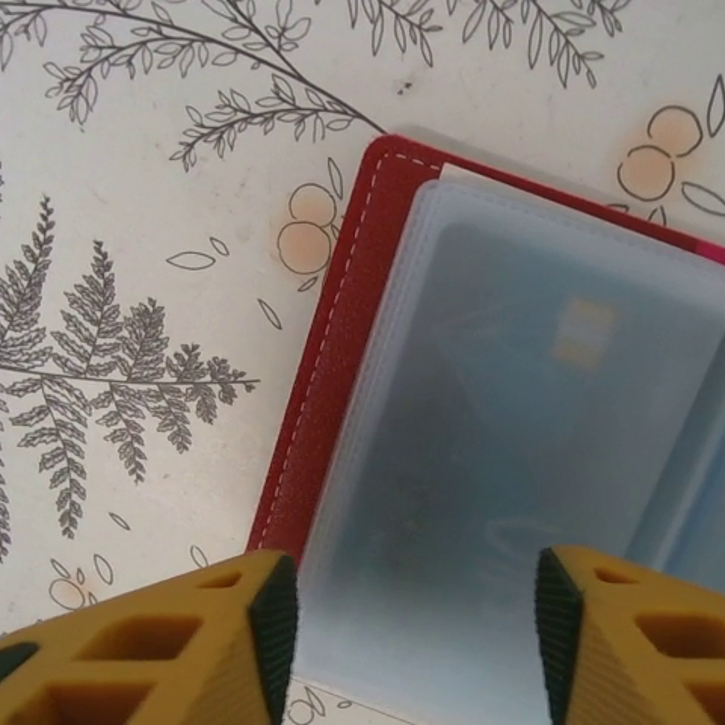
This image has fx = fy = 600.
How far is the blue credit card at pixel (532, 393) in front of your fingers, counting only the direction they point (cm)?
2.0 cm.

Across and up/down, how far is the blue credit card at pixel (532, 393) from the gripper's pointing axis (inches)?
Right by 0.8 in / up by 0.9 in.

